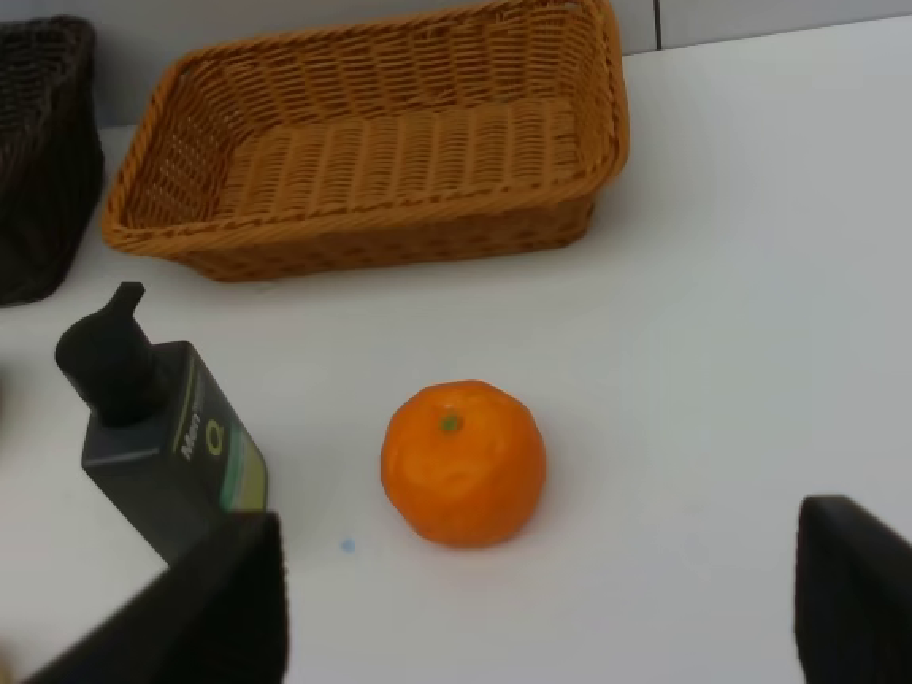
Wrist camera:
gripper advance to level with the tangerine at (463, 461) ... 239 mm
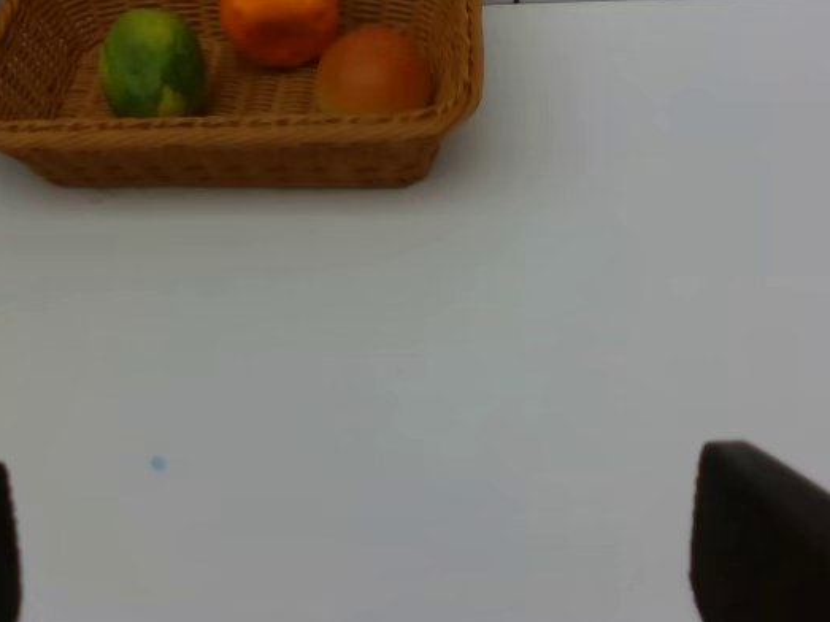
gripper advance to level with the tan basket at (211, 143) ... 376 mm
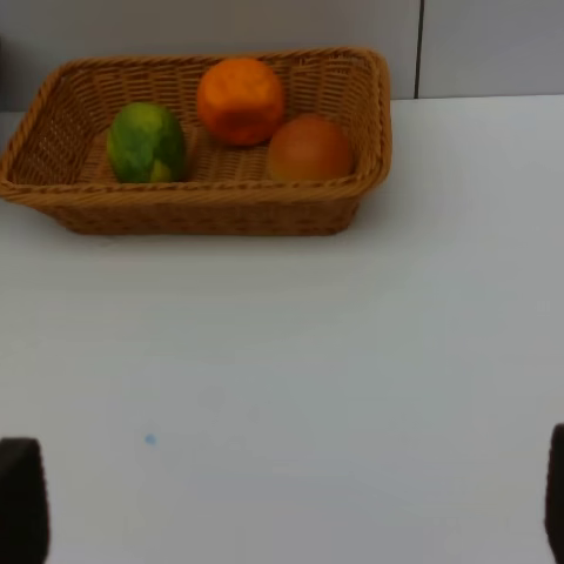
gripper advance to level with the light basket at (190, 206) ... 380 mm
